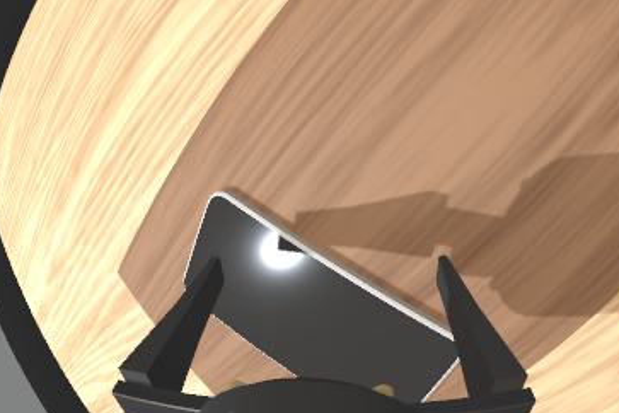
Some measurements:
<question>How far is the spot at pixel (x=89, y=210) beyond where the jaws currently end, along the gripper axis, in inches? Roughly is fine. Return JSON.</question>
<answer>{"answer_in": 4}</answer>
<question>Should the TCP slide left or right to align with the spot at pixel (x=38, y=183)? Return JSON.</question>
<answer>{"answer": "left"}</answer>
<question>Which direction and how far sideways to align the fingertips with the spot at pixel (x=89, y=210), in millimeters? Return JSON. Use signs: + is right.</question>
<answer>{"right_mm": -200}</answer>
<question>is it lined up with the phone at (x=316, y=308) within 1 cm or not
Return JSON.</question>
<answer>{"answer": false}</answer>
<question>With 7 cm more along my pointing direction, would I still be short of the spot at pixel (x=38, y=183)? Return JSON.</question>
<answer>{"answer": true}</answer>
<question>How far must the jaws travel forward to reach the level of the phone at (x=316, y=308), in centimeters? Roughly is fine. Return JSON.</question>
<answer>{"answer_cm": 1}</answer>
